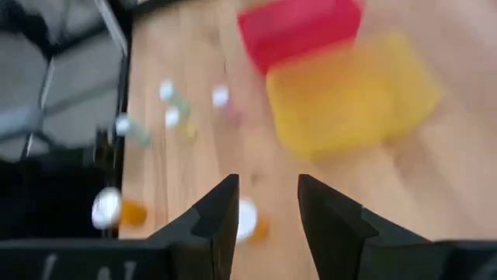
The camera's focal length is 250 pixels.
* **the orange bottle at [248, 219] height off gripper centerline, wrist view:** 12.0cm down
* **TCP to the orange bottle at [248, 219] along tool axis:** 13.0cm
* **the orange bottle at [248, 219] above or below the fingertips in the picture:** below
